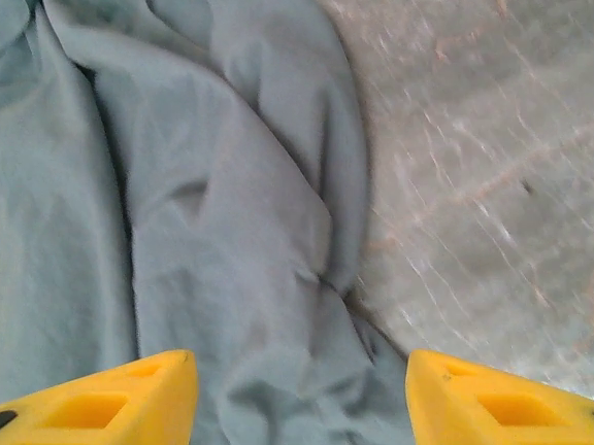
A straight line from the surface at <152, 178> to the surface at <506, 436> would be 11.3 in long.
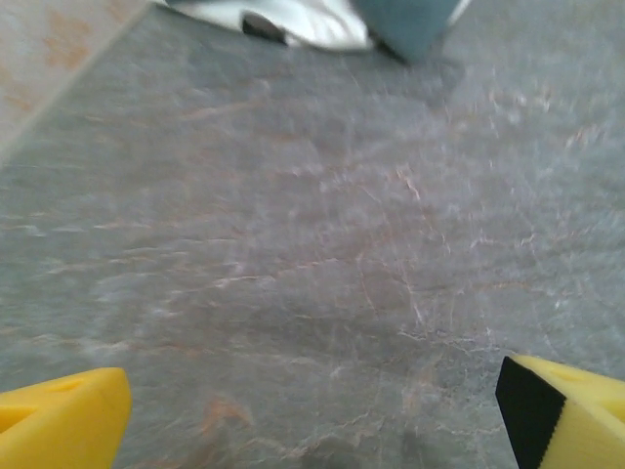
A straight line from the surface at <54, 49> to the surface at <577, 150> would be 15.5 in long.
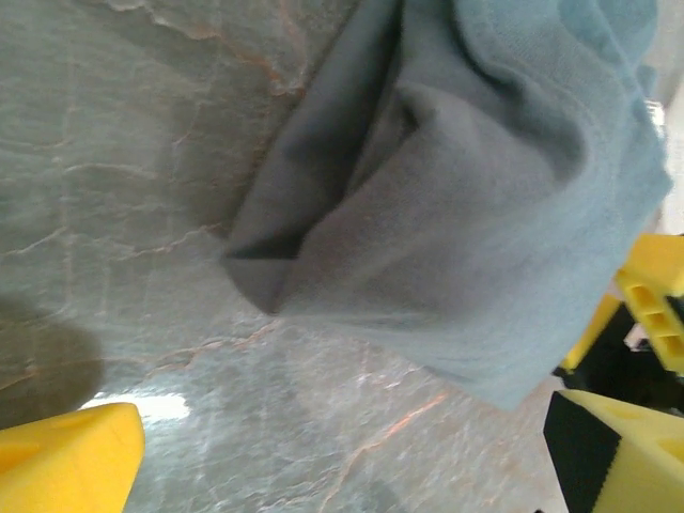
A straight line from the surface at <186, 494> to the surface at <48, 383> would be 2.4 in long.
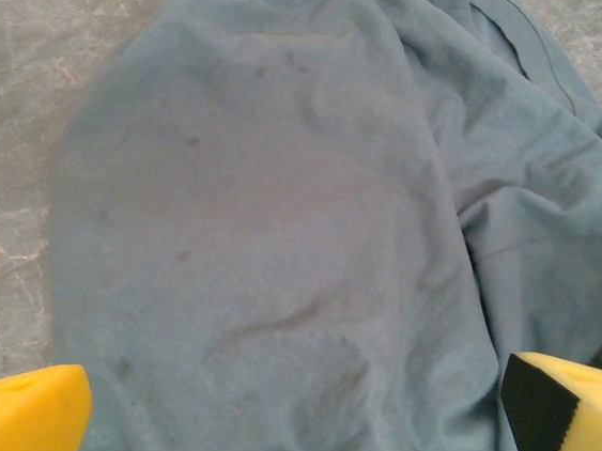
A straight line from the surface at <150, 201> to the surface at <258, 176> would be 3.2 in long.
